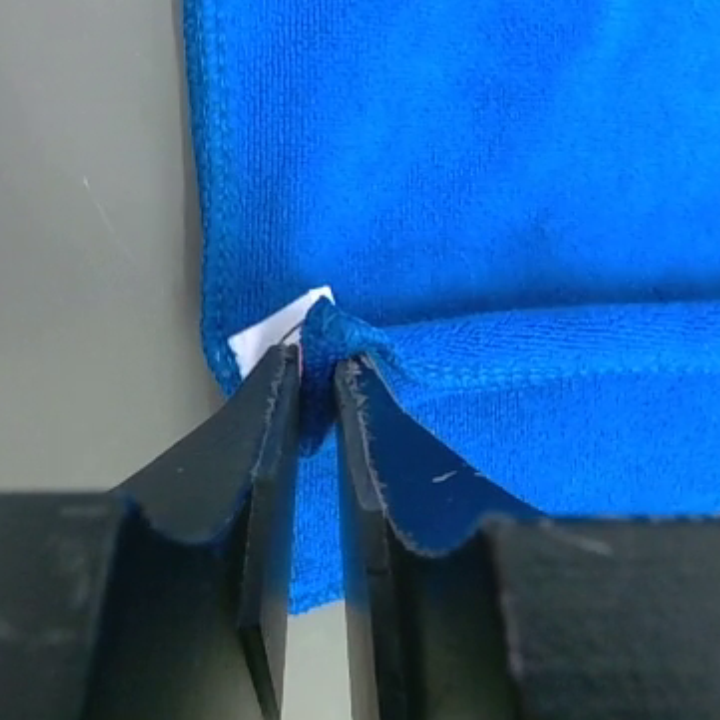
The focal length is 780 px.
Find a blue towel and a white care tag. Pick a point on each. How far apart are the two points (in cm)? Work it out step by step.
Blue towel: pixel (563, 68), depth ≈ 17.6 cm
White care tag: pixel (262, 338), depth ≈ 15.8 cm
Gap in the image plane ≈ 8.9 cm
Depth gap = 17.6 - 15.8 = 1.8 cm
Total distance = √(gap in the image plane² + depth gap²) = √(8.9² + 1.8²) = 9.1 cm
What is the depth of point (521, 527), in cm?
3.3
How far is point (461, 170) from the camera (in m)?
0.171
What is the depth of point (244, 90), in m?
0.155
